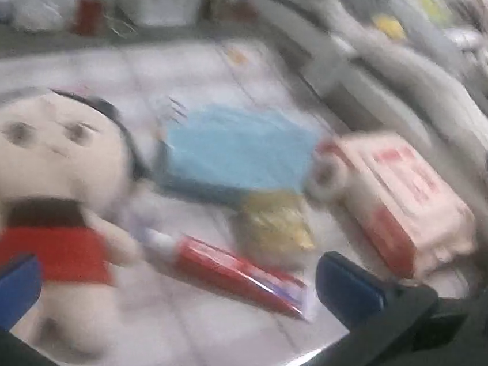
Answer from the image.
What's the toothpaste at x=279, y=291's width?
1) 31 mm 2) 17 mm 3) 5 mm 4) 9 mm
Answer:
1
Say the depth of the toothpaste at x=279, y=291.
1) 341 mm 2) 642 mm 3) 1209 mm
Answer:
1
